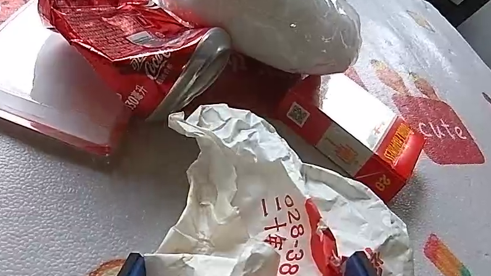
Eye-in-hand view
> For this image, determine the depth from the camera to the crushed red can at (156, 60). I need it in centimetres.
14.9
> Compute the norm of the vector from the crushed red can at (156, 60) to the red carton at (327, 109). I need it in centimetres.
10.9
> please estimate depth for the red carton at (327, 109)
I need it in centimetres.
21.7
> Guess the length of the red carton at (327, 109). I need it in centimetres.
8.7
